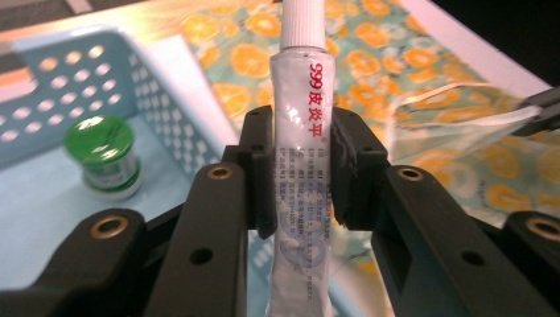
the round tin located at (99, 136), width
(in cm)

about 3.4 cm

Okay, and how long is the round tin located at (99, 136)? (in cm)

about 6.1 cm

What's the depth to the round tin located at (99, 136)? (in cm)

about 18.3 cm

